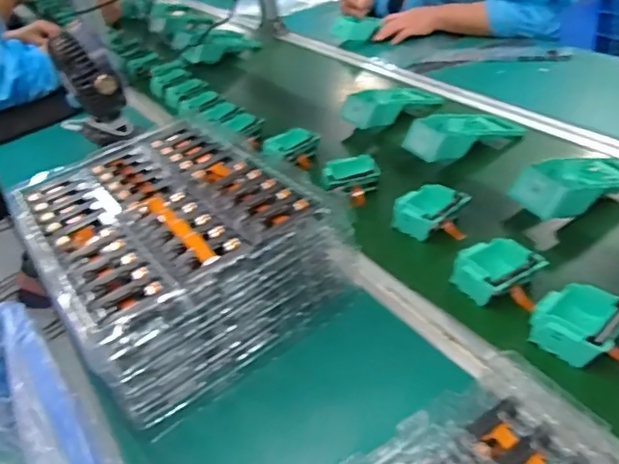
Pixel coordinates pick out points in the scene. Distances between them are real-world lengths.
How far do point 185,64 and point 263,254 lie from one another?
0.969 metres

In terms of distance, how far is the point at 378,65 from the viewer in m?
1.331

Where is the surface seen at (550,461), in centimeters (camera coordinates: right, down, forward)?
(18.1, 17.3, 42.2)

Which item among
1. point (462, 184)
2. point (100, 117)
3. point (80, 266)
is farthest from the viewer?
point (100, 117)

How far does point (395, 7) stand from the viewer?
1.483 meters

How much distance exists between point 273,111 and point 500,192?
0.758 meters

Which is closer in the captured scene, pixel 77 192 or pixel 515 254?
pixel 515 254

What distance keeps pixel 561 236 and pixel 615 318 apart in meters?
0.205

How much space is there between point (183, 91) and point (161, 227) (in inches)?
27.00

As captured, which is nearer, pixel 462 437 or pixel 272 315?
pixel 462 437

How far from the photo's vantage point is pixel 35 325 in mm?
618

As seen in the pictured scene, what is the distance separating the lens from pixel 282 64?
1451mm

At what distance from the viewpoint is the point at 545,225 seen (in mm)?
737

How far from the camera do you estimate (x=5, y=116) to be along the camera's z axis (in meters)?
1.377

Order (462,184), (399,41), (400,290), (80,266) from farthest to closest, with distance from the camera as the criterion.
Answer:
(399,41) > (462,184) > (400,290) > (80,266)

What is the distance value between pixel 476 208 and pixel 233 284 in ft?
1.332

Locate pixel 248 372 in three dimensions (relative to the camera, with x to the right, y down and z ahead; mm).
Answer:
(-62, 145, 592)

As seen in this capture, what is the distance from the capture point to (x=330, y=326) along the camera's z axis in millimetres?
632

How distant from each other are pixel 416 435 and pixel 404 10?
1246mm

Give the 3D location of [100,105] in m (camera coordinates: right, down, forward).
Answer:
(-0.350, -0.212, 0.972)

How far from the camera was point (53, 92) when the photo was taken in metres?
1.371

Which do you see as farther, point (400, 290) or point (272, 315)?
point (400, 290)

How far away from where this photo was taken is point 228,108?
43.96 inches
